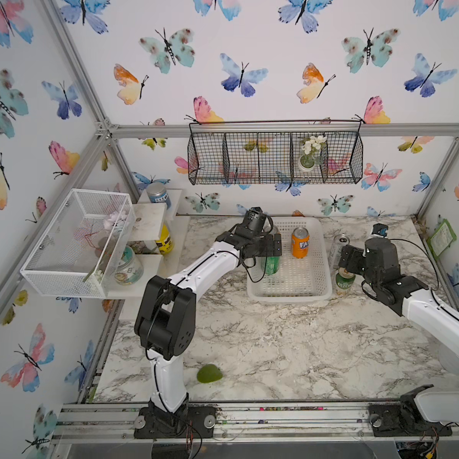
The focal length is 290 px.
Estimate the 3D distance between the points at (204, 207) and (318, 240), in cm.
52.2
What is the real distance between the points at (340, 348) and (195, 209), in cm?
80.1
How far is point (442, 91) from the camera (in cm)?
87.6
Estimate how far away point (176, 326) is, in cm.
49.7
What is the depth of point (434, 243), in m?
1.163
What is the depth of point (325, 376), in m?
0.831
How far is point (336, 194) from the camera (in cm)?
117.9
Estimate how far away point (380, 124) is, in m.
0.962
